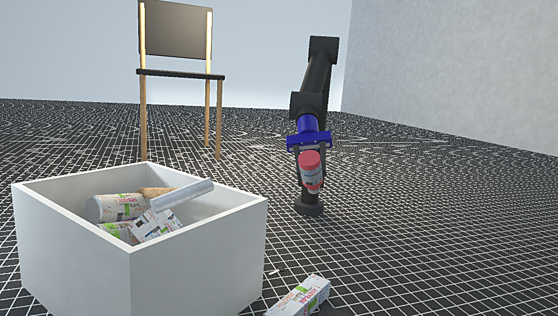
Between the hammer at 176,195 and the can at 114,208, the one more in the foreground is the hammer.
In this image, the depth of the bottle at 310,170 is roughly 0.749 m.
Taking depth into account, the can at 114,208 and the box at 154,225 are 0.101 m apart.
